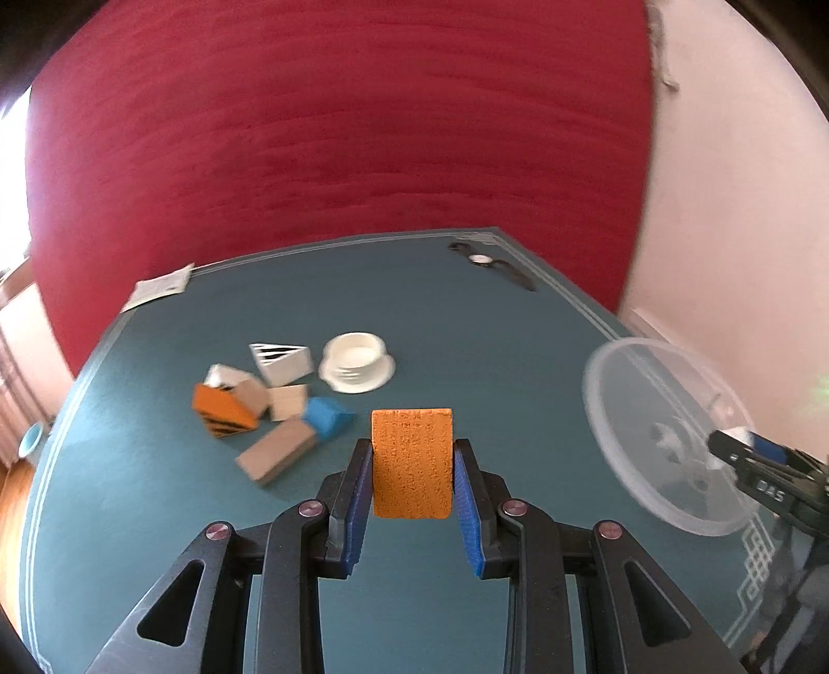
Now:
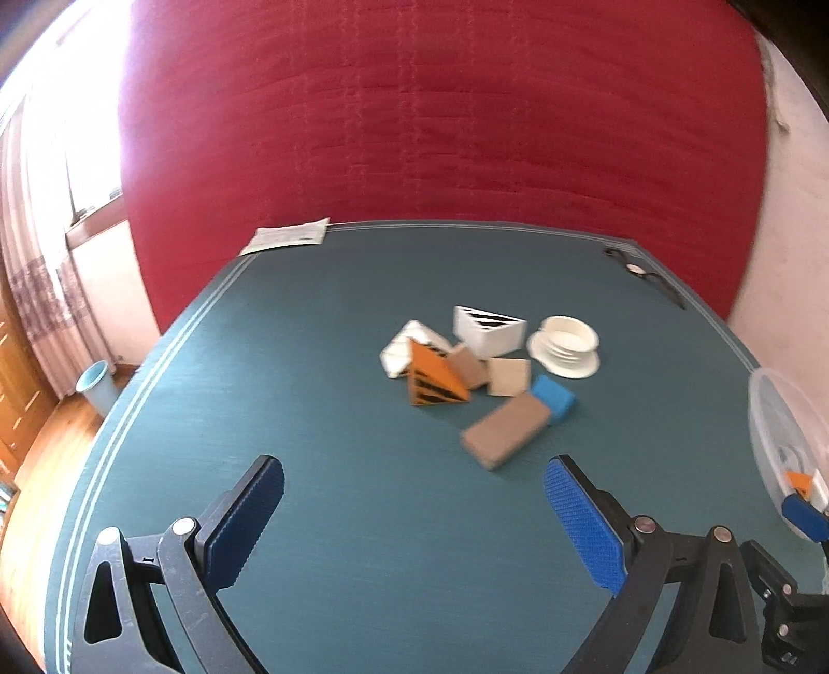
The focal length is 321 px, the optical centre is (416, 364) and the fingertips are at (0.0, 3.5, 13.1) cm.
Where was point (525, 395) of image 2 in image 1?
[294, 418]
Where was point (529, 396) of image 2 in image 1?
[298, 419]
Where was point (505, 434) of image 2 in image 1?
[271, 456]
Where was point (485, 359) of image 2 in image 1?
[269, 389]
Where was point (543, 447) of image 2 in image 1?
[314, 462]
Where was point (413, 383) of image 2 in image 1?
[203, 421]
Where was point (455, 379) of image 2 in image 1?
[240, 411]
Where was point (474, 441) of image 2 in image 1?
[246, 464]
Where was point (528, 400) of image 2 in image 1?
[295, 423]
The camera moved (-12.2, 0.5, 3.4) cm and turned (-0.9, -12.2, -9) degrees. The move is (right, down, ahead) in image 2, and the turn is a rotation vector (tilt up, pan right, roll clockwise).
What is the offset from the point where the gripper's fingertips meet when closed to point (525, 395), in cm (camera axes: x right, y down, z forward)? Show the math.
Same point in image 1: (294, 418)
Lens distortion: too large to triangulate
Estimated depth ≈ 21.0 cm
Right of the camera ≈ 7.4 cm
Down from the camera ≈ 2.1 cm
From the fingertips = (right, down, depth) - fingertips = (7.4, 2.1, 21.0) - (0.0, 3.5, 13.1) = (7.4, -1.4, 7.9) cm
If I closed now, would that point be between the fingertips? no
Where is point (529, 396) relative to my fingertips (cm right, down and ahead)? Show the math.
Same point in image 1: (298, 419)
Lens distortion: too large to triangulate
Estimated depth ≈ 20.9 cm
Right of the camera ≈ 7.7 cm
Down from the camera ≈ 2.2 cm
From the fingertips = (right, down, depth) - fingertips = (7.7, 2.2, 20.9) - (0.0, 3.5, 13.1) = (7.7, -1.3, 7.8) cm
If I closed now, would that point be between the fingertips? no
